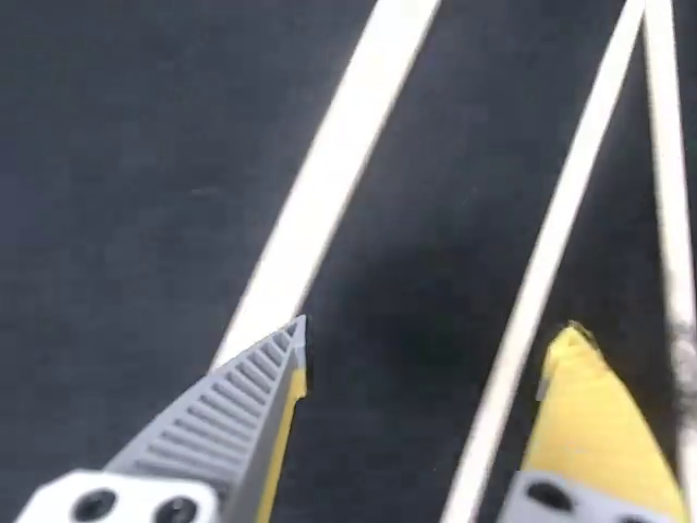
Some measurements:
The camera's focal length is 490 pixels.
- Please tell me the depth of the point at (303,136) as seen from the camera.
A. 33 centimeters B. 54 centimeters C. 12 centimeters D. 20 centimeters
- C
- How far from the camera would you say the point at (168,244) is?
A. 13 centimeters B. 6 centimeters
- A
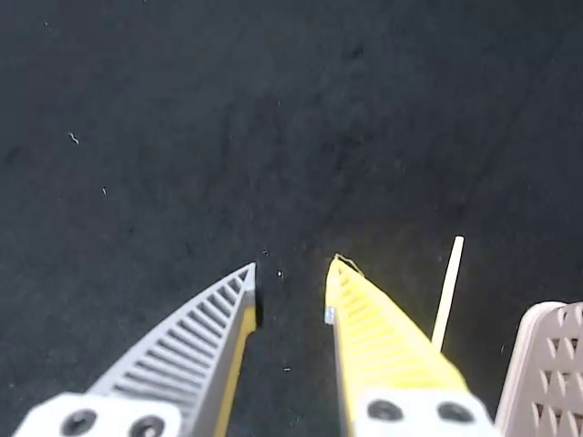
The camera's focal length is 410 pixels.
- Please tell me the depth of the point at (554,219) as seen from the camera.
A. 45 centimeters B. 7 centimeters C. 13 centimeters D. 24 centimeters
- D
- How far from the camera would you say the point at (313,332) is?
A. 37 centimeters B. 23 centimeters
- B
